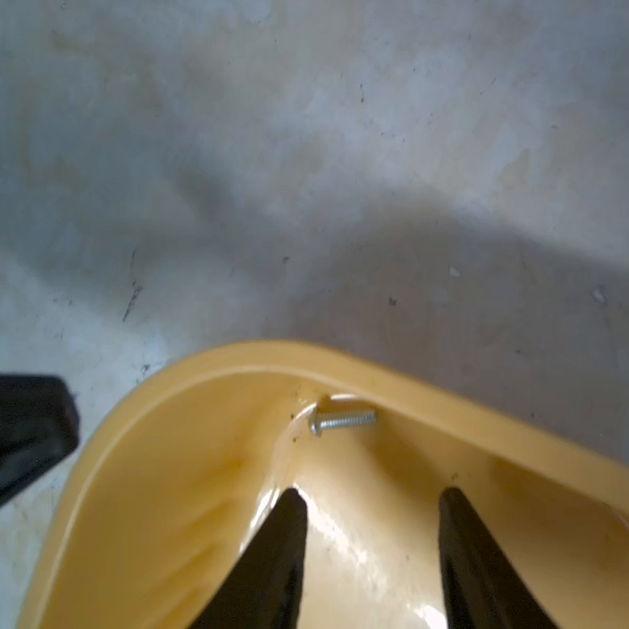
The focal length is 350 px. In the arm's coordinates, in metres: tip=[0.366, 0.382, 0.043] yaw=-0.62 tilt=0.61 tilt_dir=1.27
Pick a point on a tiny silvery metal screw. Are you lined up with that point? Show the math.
Tiny silvery metal screw: at (347, 418)
Where the gripper would land if lowered straight down: (381, 479)
Gap right in the image ≈ -0.011 m
Gap up in the image ≈ 0.019 m
Image right, in the arm's axes = (cos(yaw), sin(yaw)) = (cos(-0.62), sin(-0.62)) = (0.814, -0.581)
Image up, in the arm's axes = (-sin(yaw), cos(yaw)) = (0.581, 0.814)
Move = gap right × image right + gap up × image up = -0.011 × (0.814, -0.581) + 0.019 × (0.581, 0.814) = (0.002, 0.022) m
Target = tip + move = (0.366, 0.382) + (0.002, 0.022) = (0.368, 0.404) m
Distance to move = √(0.002² + 0.022²) = 0.022 m
Lined up (within 0.02 m)? 0.022 ≥ 0.02, so no
